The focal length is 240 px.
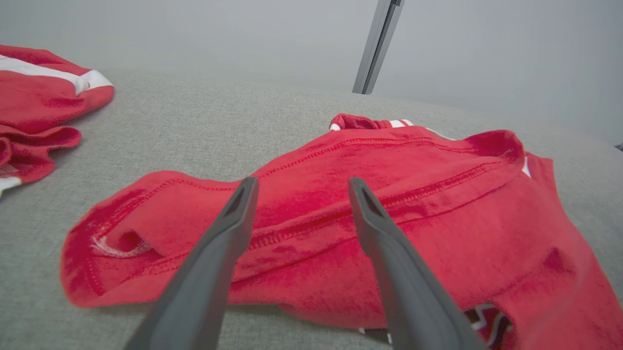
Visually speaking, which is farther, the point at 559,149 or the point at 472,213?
the point at 559,149

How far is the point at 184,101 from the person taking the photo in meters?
0.268

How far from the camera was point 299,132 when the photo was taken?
0.812 feet

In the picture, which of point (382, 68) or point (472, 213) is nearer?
point (472, 213)

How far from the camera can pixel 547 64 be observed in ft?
2.134

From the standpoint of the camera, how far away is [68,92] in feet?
0.692

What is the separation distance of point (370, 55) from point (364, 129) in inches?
20.76

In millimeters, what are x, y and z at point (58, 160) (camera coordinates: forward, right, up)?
(176, -197, 6)

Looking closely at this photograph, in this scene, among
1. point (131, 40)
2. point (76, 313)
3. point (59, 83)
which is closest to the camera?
point (76, 313)

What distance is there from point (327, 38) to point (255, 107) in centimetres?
41.3

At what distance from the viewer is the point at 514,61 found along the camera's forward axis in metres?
0.647

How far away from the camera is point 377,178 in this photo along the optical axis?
15.9 centimetres

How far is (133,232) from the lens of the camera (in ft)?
0.426

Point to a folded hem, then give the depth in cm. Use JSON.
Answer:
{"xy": [370, 144], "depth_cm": 17.4}

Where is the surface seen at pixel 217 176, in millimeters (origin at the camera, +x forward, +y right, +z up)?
(185, -73, -7)

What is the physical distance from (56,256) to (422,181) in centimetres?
21.7

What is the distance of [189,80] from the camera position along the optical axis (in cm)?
31.3

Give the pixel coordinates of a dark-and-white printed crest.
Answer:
(486, 320)

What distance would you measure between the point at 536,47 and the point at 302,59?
0.643 meters
